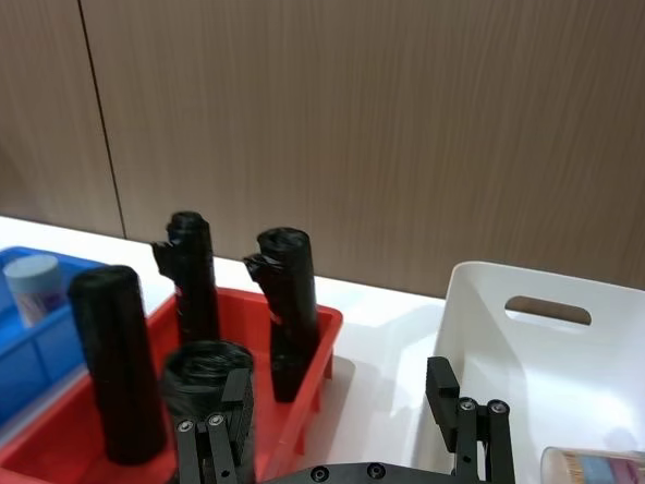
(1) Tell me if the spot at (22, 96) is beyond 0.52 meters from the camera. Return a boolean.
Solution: true
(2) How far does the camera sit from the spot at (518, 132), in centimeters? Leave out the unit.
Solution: 47.0
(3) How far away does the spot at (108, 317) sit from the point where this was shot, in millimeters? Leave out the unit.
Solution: 286
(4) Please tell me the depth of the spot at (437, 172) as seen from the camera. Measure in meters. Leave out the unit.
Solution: 0.517
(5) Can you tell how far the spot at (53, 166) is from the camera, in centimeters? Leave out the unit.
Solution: 70.4
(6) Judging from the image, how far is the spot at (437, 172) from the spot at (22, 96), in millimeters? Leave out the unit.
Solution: 637
